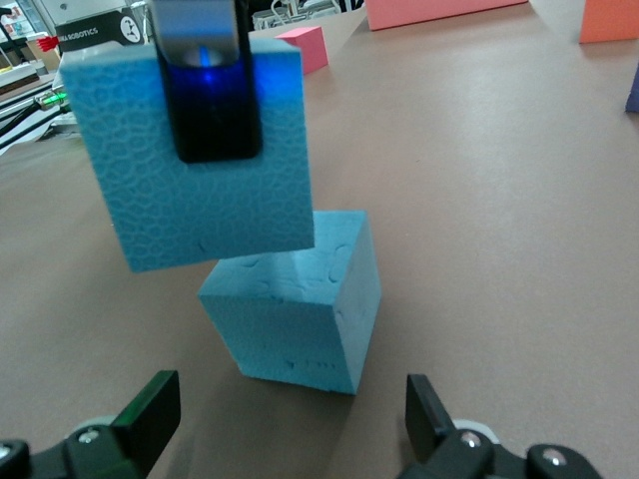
Which is further into the scene, the point at 198,20 or the point at 590,428? Reply in plain English.
The point at 590,428, I'd say.
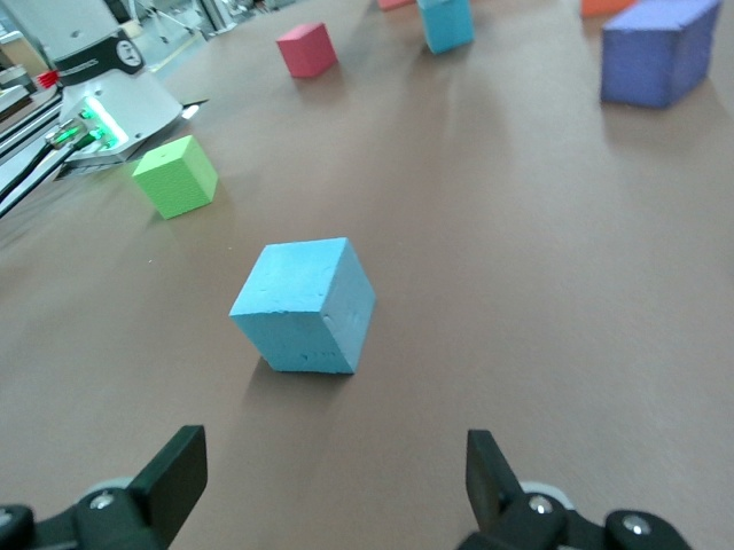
Which is further into the scene, the point at 520,221 or the point at 374,178? Reply in plain English.
The point at 374,178, I'd say.
